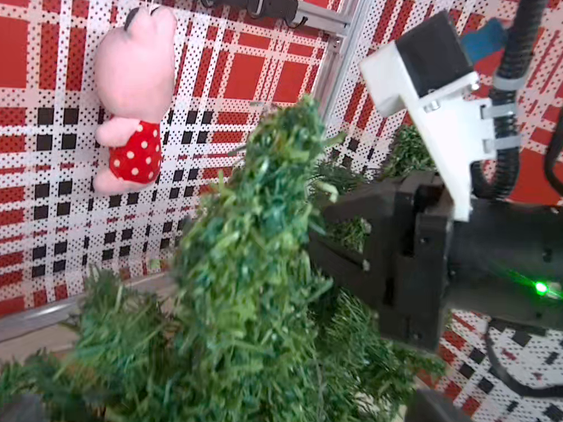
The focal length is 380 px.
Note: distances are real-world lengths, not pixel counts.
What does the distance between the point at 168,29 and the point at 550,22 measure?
1.643ft

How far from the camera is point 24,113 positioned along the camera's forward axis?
0.402m

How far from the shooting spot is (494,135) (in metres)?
0.207

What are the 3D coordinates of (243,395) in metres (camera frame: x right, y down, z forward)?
(-0.019, 0.079, 0.176)

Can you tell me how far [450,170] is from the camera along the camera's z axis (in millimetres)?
201

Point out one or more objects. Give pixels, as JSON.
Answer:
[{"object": "tree", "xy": [240, 273]}]

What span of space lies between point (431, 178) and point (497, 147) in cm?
4.1

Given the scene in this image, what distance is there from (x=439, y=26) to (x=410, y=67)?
0.066 feet

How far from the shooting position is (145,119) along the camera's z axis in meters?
0.415

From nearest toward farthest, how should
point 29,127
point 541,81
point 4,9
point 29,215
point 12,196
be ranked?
point 4,9 → point 29,127 → point 12,196 → point 29,215 → point 541,81

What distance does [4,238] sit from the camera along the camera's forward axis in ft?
1.519

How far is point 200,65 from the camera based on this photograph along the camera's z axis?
0.545 meters

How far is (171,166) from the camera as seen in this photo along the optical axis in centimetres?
61.2

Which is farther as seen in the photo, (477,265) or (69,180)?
(69,180)

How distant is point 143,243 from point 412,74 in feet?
1.871

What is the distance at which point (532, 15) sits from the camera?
17.7 cm

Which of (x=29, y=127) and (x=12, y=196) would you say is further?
(x=12, y=196)

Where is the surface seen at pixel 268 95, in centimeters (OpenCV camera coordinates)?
(-2.8, -19.6, 68.3)
